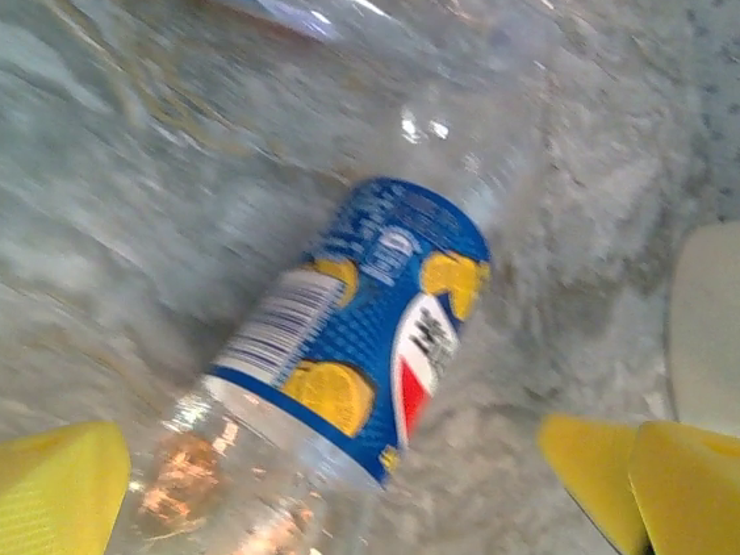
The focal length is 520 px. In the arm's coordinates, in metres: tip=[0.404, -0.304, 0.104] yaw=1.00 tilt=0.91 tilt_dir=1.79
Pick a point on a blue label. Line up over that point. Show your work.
Blue label: pixel (347, 345)
Going straight down, the gripper lands at: (190, 403)
Offset right in the image ≈ 0.017 m
Offset up in the image ≈ 0.018 m
Image right, in the arm's axes = (cos(yaw), sin(yaw)) = (cos(1.00), sin(1.00)) = (0.540, 0.841)
Image up, in the arm's axes = (-sin(yaw), cos(yaw)) = (-0.841, 0.540)
Move = offset right × image right + offset up × image up = 0.017 × (0.540, 0.841) + 0.018 × (-0.841, 0.540) = (-0.006, 0.024) m
Goal = tip + move = (0.404, -0.304) + (-0.006, 0.024) = (0.398, -0.280) m
Length of the move = √((-0.006)² + 0.024²) = 0.025 m
Lined up to begin with (within 0.02 m)? 0.025 ≥ 0.02, so no
